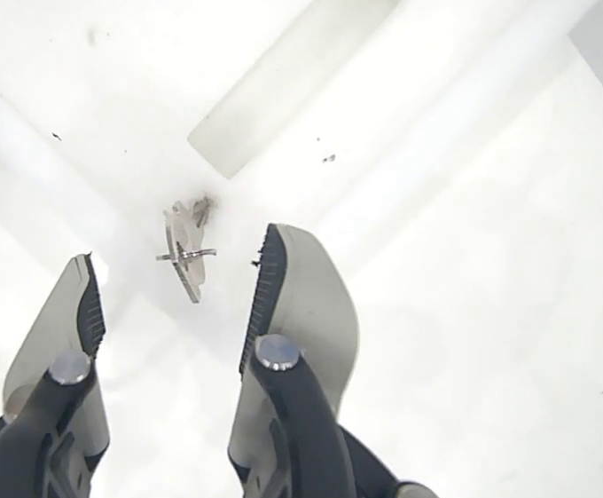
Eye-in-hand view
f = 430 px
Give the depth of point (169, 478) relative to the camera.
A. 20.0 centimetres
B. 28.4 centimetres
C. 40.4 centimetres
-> A.
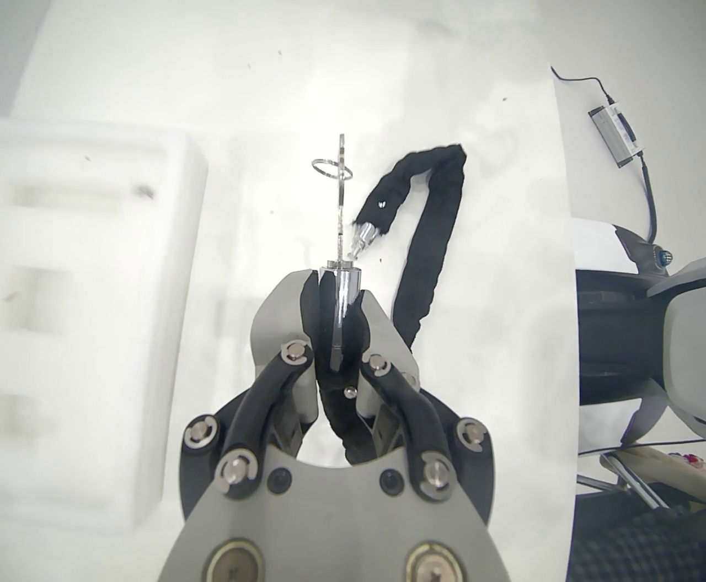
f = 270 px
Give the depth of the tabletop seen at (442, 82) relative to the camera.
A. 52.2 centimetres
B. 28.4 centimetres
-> B.
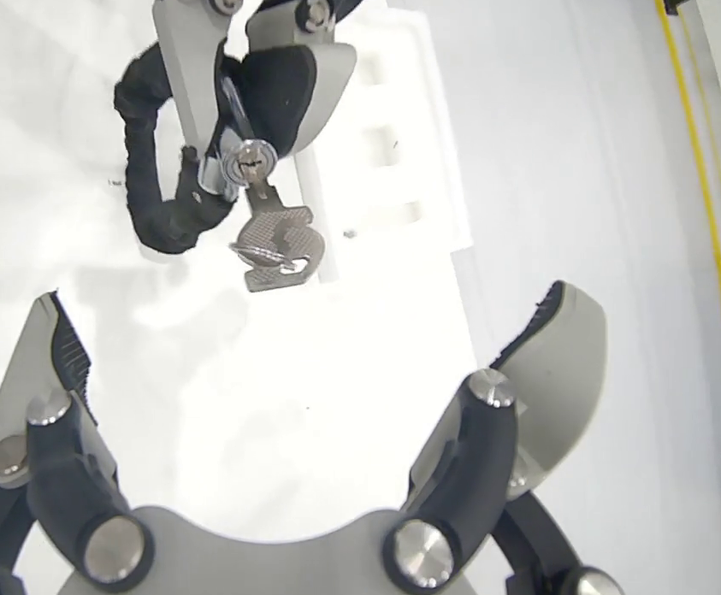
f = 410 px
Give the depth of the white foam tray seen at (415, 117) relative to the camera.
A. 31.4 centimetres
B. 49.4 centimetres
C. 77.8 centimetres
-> B.
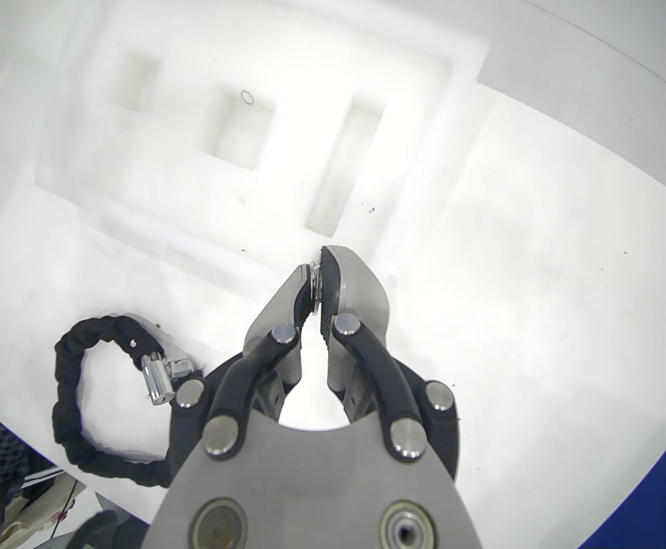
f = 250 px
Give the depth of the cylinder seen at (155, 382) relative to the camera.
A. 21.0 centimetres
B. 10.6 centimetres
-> A.
